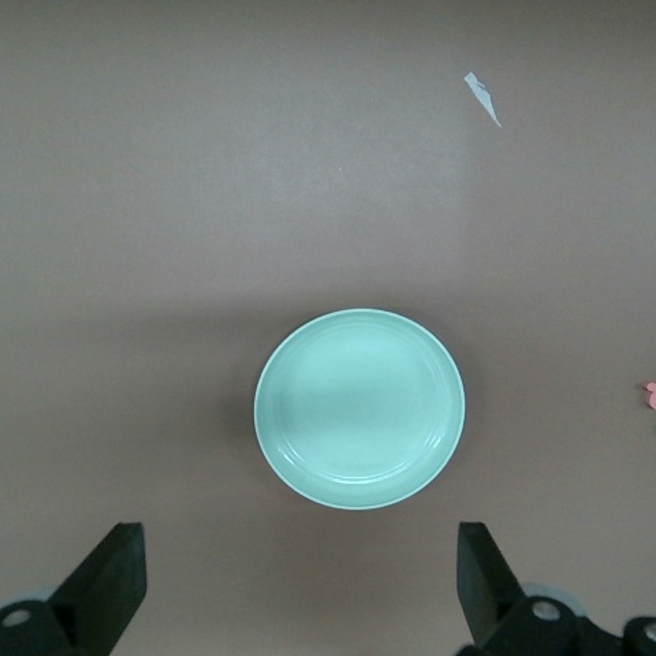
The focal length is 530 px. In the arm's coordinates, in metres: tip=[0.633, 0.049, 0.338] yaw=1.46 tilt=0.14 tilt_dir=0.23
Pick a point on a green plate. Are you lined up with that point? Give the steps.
Green plate: at (361, 403)
Going straight down, the gripper lands at: (307, 325)
Offset right in the picture ~ 0.050 m
Offset up in the picture ~ -0.083 m
Picture right, in the arm's axes = (cos(yaw), sin(yaw)) = (cos(1.46), sin(1.46)) = (0.111, 0.994)
Picture up, in the arm's axes = (-sin(yaw), cos(yaw)) = (-0.994, 0.111)
Move = offset right * picture right + offset up * picture up = 0.050 * (0.111, 0.994) + (-0.083) * (-0.994, 0.111) = (0.088, 0.040) m
Goal = tip + move = (0.633, 0.049) + (0.088, 0.040) = (0.721, 0.089) m
Distance to move = sqrt(0.088**2 + 0.040**2) = 0.097 m
Lined up (within 0.02 m)? 0.097 >= 0.02, so no
